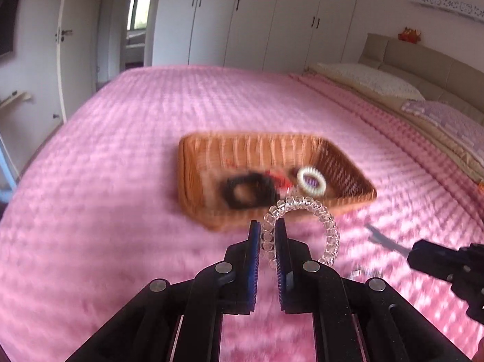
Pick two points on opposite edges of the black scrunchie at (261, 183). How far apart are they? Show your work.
Physical size ≈ 7.3 cm
Edges: (222, 193), (275, 188)
Size in the image = √((275 − 222)² + (193 − 188)²) = 53 px
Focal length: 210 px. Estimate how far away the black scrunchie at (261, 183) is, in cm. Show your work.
Depth = focal length × physical size / size in the image = 210 × 7.3 / 53 = 28.9 cm
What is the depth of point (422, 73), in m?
1.151
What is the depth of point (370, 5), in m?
1.571
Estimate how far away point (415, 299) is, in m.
0.211
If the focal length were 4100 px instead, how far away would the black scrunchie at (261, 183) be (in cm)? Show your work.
Depth = focal length × physical size / size in the image = 4100 × 7.3 / 53 = 564.7 cm
